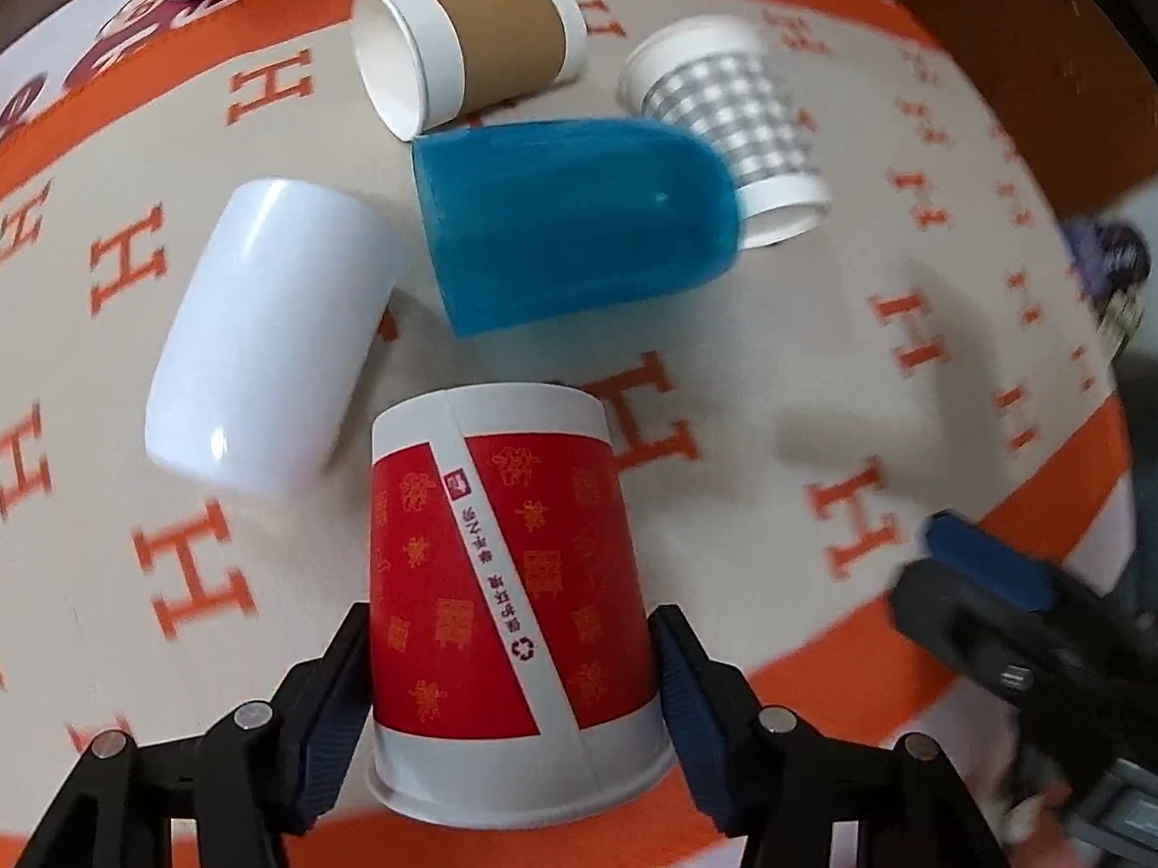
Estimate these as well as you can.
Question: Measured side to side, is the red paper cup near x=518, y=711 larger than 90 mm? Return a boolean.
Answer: False

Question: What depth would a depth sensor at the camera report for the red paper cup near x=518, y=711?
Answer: Around 80 mm

